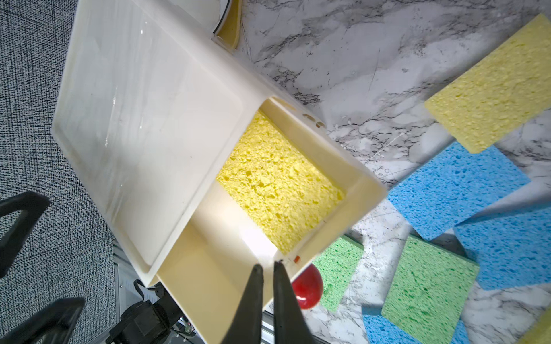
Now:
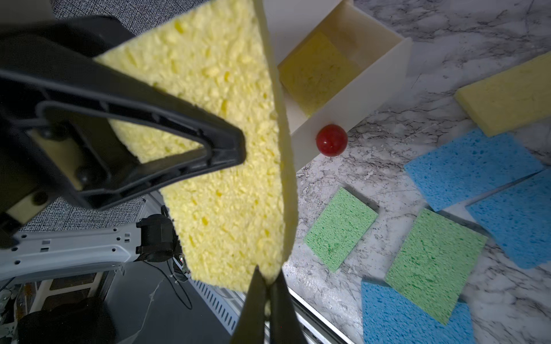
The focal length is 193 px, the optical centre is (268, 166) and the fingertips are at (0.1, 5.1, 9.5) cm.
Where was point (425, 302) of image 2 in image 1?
[423, 335]
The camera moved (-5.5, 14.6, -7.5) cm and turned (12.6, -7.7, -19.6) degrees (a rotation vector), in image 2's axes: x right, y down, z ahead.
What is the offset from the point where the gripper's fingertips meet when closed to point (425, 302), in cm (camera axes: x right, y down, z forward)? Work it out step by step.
In image 1: (423, 335)
Lens distortion: small
Corrected for the turn = (423, 335) rotated by (-12.6, 7.7, 19.6) degrees = (424, 541)
Shift in y = 541 - 302 = 239 px
Pixels from centre = 541 - 166 = 375 px
Depth = (focal length * move down - pixels from centre * move ahead) / shift = (193 * 14.6 - 375 * (-7.5)) / 239 = (2817.8 - (-2812.5)) / 239 = 5630.3 / 239 = 23.6 cm
Right of the camera: about 19.3 cm
Down from the camera: about 15.5 cm
Offset = (right, down, depth) - fingertips = (19.3, 15.5, 23.6) - (0.1, 5.1, 9.5) = (19.2, 10.4, 14.1) cm
Would the fingertips close on that exact spot? no
